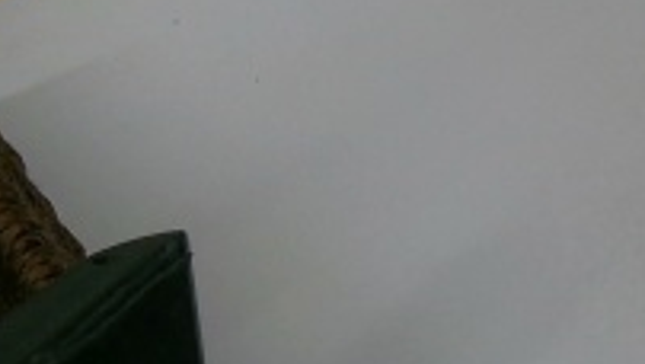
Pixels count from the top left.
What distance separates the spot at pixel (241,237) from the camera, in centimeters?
Estimated at 26.6 cm.
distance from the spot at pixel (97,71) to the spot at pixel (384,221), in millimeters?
152 mm
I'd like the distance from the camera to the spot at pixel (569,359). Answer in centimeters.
Estimated at 21.7 cm.
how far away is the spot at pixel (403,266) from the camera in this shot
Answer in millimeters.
Depth: 248 mm.
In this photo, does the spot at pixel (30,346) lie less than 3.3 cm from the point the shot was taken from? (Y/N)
N.
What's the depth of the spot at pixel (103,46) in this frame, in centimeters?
It's roughly 34.1 cm from the lens.
